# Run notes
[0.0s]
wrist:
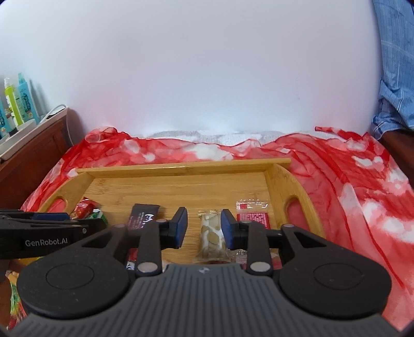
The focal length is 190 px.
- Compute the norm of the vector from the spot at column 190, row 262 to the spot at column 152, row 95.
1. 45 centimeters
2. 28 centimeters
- 1. 45 centimeters
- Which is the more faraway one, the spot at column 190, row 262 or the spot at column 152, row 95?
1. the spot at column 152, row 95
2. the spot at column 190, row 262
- 1. the spot at column 152, row 95
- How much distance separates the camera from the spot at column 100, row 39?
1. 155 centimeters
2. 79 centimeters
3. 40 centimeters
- 3. 40 centimeters
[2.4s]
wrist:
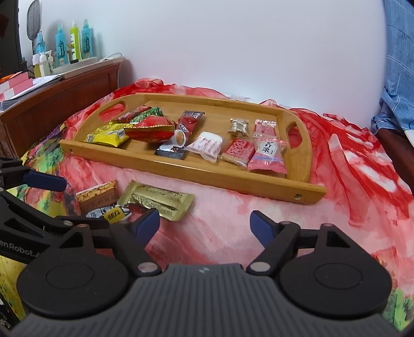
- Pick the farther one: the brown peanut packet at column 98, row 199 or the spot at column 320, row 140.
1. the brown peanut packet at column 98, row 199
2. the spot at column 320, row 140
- 2. the spot at column 320, row 140
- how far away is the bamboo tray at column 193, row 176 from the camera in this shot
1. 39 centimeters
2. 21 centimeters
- 2. 21 centimeters
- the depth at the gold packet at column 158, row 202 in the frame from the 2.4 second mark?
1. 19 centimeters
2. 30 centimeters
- 1. 19 centimeters
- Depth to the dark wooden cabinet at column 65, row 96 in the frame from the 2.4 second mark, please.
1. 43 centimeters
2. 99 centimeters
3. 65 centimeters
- 1. 43 centimeters
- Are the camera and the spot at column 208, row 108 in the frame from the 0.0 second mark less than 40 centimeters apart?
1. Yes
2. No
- 2. No
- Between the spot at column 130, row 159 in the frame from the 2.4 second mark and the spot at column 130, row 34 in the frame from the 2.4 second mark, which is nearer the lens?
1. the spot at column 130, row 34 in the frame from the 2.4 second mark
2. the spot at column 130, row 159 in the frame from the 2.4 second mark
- 2. the spot at column 130, row 159 in the frame from the 2.4 second mark
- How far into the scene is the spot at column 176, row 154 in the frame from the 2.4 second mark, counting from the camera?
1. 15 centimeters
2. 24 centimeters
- 2. 24 centimeters
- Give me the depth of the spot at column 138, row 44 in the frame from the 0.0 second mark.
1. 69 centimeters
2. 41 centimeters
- 2. 41 centimeters
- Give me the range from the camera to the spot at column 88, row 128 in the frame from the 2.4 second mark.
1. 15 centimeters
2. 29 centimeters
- 2. 29 centimeters
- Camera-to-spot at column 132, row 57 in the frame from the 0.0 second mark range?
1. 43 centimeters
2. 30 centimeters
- 1. 43 centimeters
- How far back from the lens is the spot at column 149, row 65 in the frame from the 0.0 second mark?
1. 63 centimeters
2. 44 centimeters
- 2. 44 centimeters
